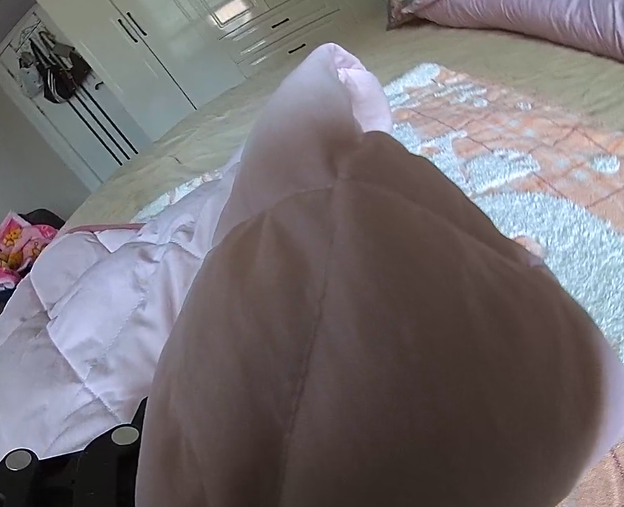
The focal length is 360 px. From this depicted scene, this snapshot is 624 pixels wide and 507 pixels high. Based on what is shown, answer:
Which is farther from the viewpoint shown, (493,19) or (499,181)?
(493,19)

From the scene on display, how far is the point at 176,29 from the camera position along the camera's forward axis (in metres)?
1.929

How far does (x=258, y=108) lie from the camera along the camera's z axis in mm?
828

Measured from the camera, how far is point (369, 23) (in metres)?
1.223

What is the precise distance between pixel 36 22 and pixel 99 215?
8.851ft

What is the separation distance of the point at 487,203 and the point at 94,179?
3504mm

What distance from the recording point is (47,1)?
1534mm

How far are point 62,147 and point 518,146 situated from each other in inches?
139.02

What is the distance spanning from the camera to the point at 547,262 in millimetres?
174

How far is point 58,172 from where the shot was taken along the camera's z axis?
260.7cm

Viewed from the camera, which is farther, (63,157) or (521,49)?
(63,157)

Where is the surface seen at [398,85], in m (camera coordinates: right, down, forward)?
(0.133, -0.242, 0.479)

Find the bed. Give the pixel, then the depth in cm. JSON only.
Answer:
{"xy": [523, 68], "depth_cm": 37.6}

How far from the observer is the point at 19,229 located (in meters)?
1.704

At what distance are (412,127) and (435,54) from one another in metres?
0.320

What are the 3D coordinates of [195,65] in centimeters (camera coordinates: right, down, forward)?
(-72.3, -127.4, 210.0)

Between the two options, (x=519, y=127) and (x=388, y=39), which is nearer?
(x=519, y=127)

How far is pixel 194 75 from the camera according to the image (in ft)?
7.004
